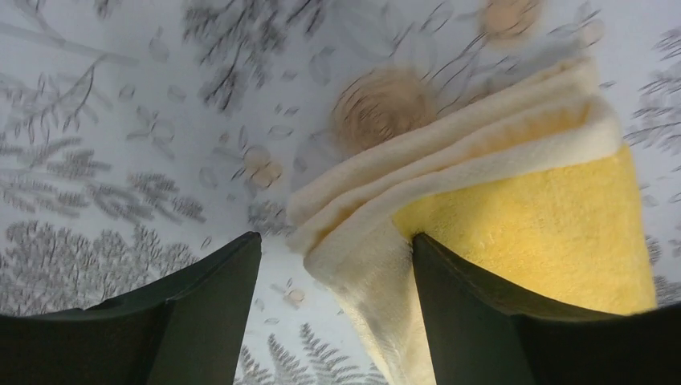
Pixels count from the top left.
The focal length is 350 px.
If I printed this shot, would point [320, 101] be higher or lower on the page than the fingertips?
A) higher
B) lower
A
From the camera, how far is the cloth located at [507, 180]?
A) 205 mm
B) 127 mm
B
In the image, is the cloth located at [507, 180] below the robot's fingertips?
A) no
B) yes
A
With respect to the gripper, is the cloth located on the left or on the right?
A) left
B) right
B
